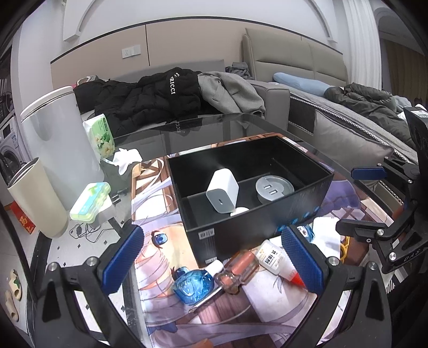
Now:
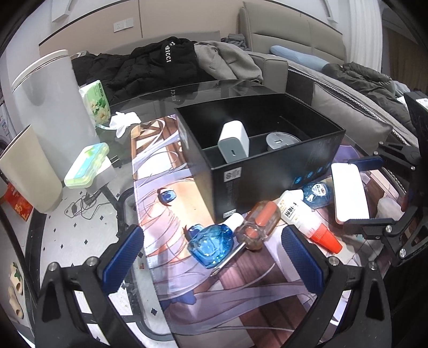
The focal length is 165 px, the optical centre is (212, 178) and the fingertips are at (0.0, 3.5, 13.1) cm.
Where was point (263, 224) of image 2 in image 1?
[238, 273]
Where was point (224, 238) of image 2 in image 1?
[204, 281]
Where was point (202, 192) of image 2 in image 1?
[188, 240]
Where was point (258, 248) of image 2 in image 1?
[234, 292]
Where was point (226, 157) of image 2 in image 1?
[214, 205]
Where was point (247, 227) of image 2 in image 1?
[223, 275]
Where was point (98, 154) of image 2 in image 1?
[100, 193]
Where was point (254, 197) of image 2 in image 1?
[235, 246]
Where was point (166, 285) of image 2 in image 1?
[153, 315]
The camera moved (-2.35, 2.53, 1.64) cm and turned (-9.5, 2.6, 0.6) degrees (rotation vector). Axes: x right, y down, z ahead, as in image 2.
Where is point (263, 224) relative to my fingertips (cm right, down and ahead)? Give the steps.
In image 1: (238, 273)
Lens distortion: large, but it mostly cancels out here
Without the rotation = (238, 273) rotated by (9.5, -2.6, -0.6) degrees = (229, 239)
Shift in x = 229 - 263 = -34 px
Pixels from centre = 229 - 212 = 17 px
Depth = (focal length * move right - pixels from centre * move ahead) / shift = (165 * (-2.35) - 17 * 1.64) / (-34) = (-387.75 - 27.88) / (-34) = -415.63 / (-34) = 12.2 cm
Right of the camera: about 4.0 cm
Down from the camera: about 3.6 cm
From the fingertips = (right, down, depth) - fingertips = (4.0, 3.6, 12.2) - (0.0, 3.5, 13.1) = (4.0, 0.1, -0.9) cm
Between the fingers? maybe
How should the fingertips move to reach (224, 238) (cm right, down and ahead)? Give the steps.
In image 1: (204, 281)
Lens distortion: large, but it mostly cancels out here
Without the rotation = (204, 281) rotated by (9.5, -2.6, -0.6) degrees = (198, 247)
Shift in x = 198 - 224 = -26 px
Pixels from centre = 198 - 212 = -14 px
Depth = (focal length * move right - pixels from centre * move ahead) / shift = (165 * (-2.35) - (-14) * 1.64) / (-26) = (-387.75 - (-22.96)) / (-26) = -364.79 / (-26) = 14.0 cm
Right of the camera: about 1.1 cm
Down from the camera: about 5.4 cm
From the fingertips = (right, down, depth) - fingertips = (1.1, 5.4, 14.0) - (0.0, 3.5, 13.1) = (1.1, 1.9, 0.9) cm
Between the fingers? no
